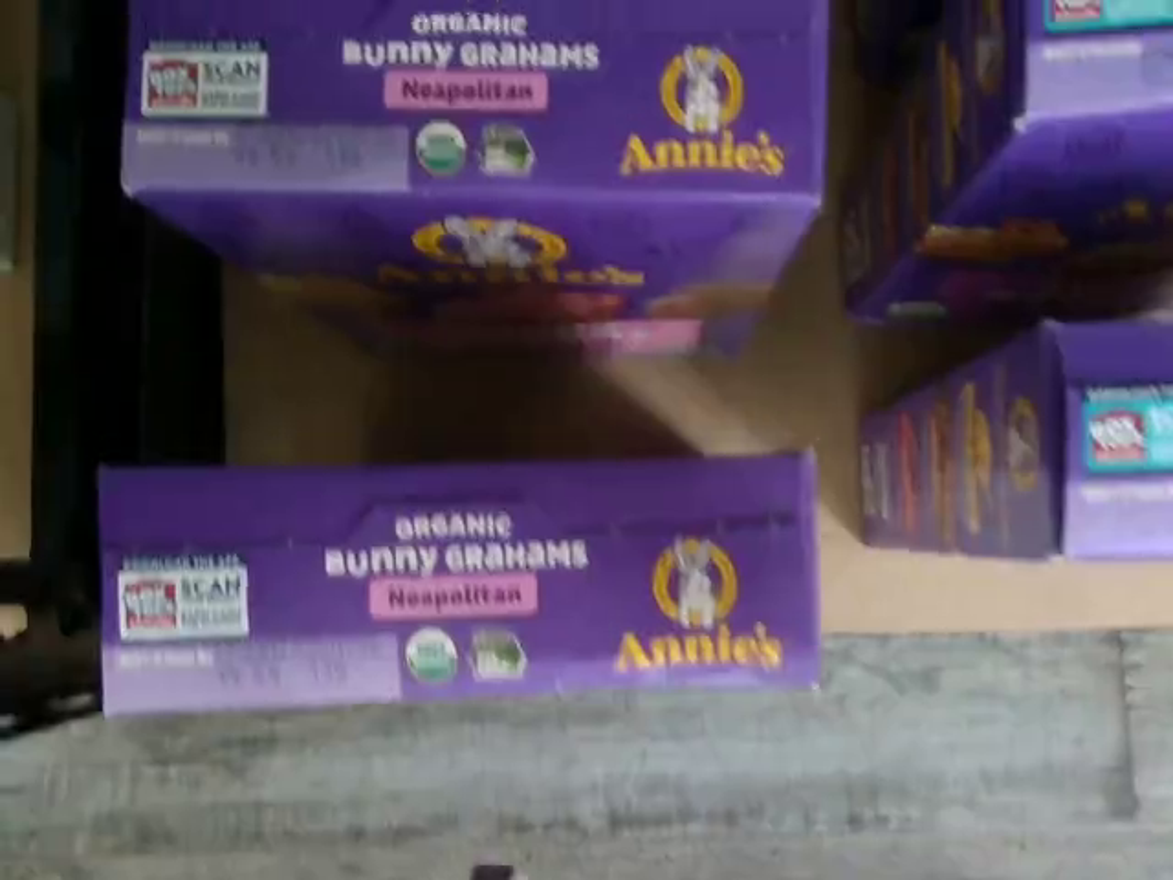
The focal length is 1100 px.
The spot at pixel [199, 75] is two hundred two millimetres above the shelf.
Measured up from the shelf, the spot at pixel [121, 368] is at fifty-eight millimetres.
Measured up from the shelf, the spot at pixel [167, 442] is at forty-five millimetres.
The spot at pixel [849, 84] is zero millimetres above the shelf.
